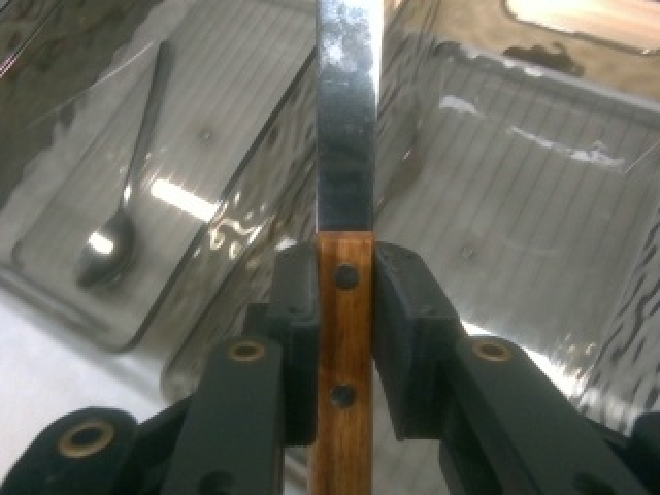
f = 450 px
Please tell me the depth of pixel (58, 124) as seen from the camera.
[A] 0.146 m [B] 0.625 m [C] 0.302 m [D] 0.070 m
C
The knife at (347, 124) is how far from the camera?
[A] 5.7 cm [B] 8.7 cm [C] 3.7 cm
B
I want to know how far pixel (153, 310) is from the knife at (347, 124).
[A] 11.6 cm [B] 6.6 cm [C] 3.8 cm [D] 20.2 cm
D
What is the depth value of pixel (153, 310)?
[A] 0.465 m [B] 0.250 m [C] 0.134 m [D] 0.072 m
B
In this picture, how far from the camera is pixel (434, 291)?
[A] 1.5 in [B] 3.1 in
B
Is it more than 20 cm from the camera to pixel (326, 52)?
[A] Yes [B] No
B
